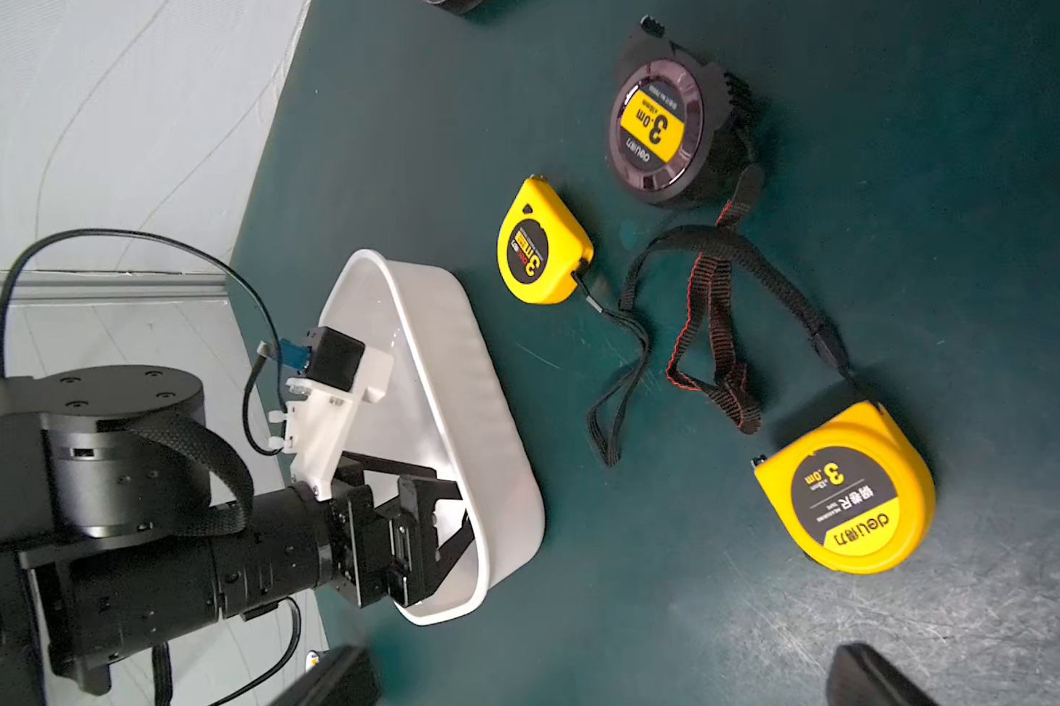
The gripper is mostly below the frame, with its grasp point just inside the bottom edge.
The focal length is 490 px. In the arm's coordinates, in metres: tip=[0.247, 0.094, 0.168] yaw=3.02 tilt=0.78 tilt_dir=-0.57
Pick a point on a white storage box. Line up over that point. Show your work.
White storage box: pixel (481, 398)
Where the gripper would land: (820, 498)
Gap right in the image ≈ -0.218 m
Gap up in the image ≈ 0.016 m
Image right, in the arm's axes = (cos(yaw), sin(yaw)) = (cos(3.02), sin(3.02)) = (-0.993, 0.121)
Image up, in the arm's axes = (-sin(yaw), cos(yaw)) = (-0.121, -0.993)
Move = gap right · image right + gap up · image up = -0.218 · (-0.993, 0.121) + 0.016 · (-0.121, -0.993) = (0.215, -0.042) m
Goal = tip + move = (0.247, 0.094) + (0.215, -0.042) = (0.462, 0.052) m
Length of the move = √(0.215² + (-0.042)²) = 0.219 m
Already lined up (within 0.02 m)? 0.219 ≥ 0.02, so no
